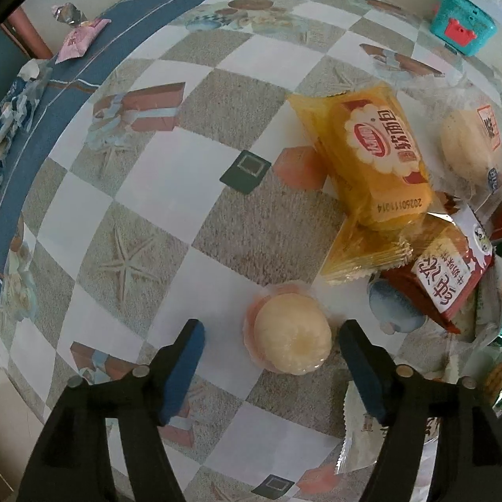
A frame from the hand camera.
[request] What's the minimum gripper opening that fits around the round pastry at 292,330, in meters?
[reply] 0.036 m
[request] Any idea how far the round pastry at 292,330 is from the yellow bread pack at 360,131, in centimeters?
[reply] 9.5 cm
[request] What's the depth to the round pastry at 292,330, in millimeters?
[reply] 107 mm
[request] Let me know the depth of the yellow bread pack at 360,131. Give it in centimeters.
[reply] 9.1 cm
